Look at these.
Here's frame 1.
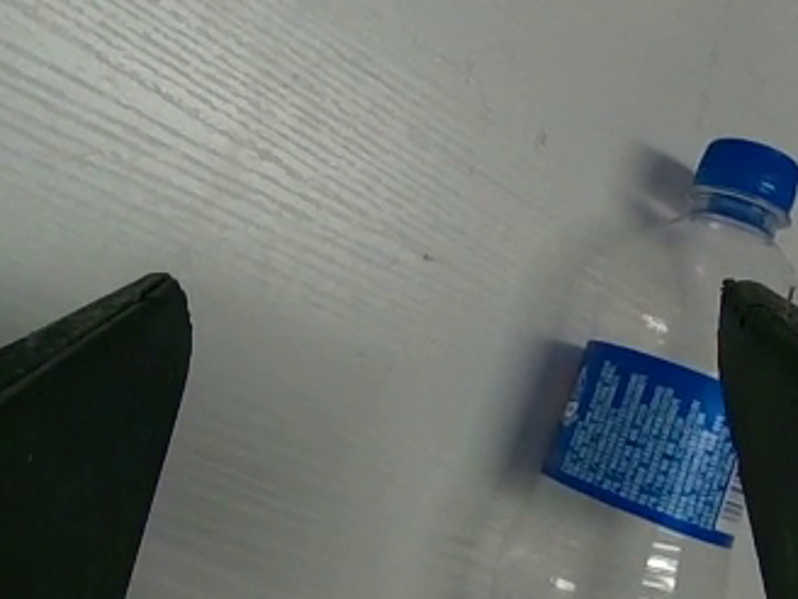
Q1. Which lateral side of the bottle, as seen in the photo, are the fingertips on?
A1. left

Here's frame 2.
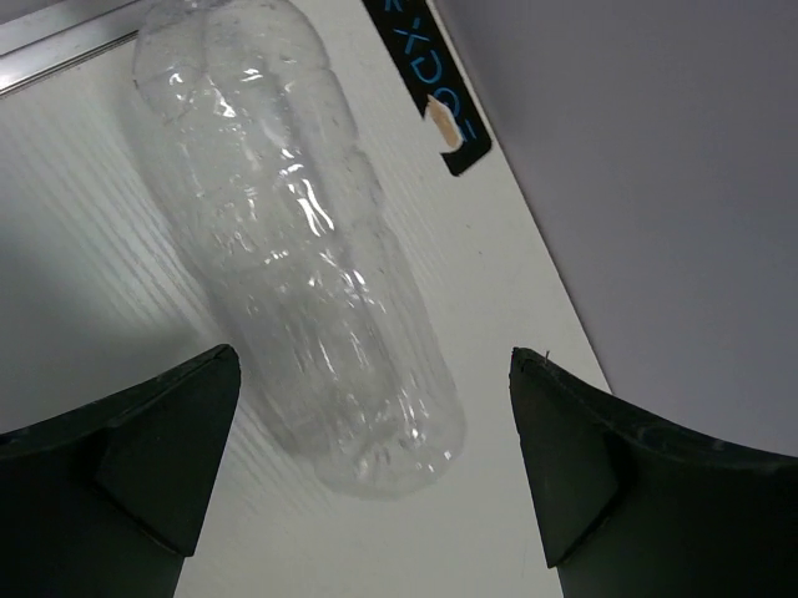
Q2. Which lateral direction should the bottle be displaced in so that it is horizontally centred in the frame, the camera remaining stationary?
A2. right

